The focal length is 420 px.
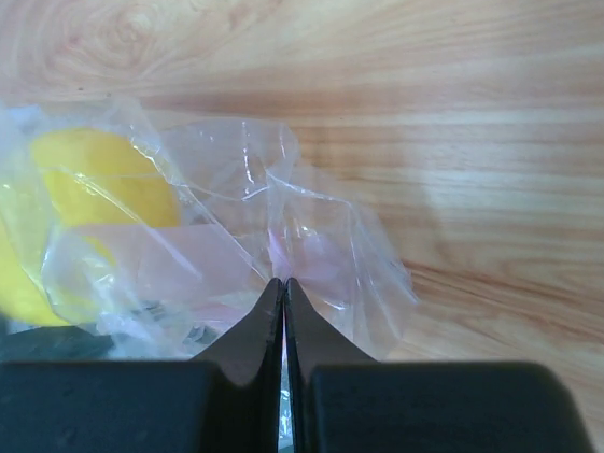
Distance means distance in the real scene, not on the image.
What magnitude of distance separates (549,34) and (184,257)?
12.8 centimetres

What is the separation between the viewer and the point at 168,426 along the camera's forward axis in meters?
0.03

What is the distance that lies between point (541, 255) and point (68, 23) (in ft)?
1.02

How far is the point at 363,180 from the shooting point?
152 millimetres

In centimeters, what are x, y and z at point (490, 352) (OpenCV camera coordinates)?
(6.1, 4.1, 13.5)

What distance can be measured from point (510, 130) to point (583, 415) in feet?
0.28

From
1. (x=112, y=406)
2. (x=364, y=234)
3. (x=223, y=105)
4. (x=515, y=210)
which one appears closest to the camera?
(x=112, y=406)

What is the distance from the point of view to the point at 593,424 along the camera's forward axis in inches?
4.71

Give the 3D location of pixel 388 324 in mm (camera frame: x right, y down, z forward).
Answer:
(31, 35, 150)

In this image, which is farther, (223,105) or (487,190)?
(223,105)

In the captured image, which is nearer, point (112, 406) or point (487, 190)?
point (112, 406)

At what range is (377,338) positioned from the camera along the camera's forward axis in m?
0.15

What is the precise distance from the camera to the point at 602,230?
0.357 feet

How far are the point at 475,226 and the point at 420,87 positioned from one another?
4.6 cm

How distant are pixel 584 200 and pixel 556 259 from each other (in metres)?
0.02

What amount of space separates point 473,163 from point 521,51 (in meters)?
0.03

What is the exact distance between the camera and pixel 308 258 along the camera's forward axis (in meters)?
0.14

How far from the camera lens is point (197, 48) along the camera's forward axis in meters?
0.20

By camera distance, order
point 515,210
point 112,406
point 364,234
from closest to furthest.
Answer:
1. point 112,406
2. point 515,210
3. point 364,234

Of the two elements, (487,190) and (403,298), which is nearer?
(487,190)

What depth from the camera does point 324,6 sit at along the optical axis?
0.483ft

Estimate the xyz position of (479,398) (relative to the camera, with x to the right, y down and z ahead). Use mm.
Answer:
(13, 13, 32)

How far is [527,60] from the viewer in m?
0.11
